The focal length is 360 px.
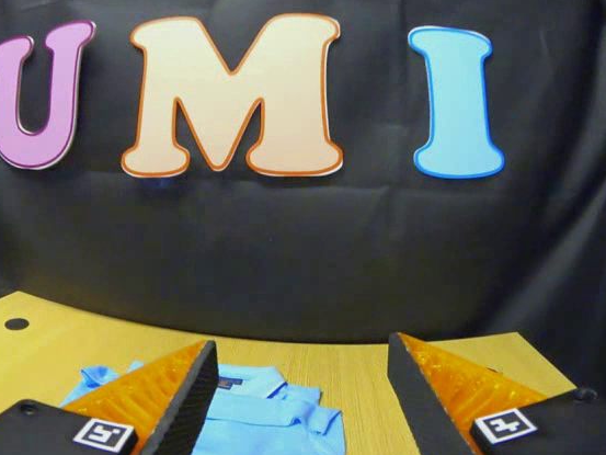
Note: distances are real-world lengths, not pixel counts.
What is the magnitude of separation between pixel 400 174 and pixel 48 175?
1.966 feet

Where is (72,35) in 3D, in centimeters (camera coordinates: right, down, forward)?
(-40.5, -36.1, 42.0)

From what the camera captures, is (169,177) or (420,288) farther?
(420,288)

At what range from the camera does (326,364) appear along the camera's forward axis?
529 mm

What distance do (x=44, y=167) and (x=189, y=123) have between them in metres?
0.280

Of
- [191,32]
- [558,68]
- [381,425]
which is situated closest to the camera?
[381,425]

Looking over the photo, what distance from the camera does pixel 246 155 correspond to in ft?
1.707

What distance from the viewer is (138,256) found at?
0.563m

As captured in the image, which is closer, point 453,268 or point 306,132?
point 306,132

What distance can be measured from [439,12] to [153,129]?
568 mm

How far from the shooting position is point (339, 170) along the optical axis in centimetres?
53.4

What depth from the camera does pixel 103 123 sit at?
49.3 centimetres

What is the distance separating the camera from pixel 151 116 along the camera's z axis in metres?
0.492

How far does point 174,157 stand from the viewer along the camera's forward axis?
510 mm

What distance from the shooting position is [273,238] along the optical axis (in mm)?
553

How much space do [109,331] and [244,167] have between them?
42.0 cm

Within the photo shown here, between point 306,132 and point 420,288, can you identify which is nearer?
point 306,132

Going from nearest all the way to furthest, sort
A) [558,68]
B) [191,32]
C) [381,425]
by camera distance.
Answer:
[381,425] < [191,32] < [558,68]

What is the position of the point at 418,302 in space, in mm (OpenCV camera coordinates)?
(203, 154, 590)

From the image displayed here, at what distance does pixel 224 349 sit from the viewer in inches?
22.12

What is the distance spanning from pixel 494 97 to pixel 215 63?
0.497 metres

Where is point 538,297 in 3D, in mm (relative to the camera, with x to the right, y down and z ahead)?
(505, 189, 621)

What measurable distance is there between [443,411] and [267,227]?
48.2cm
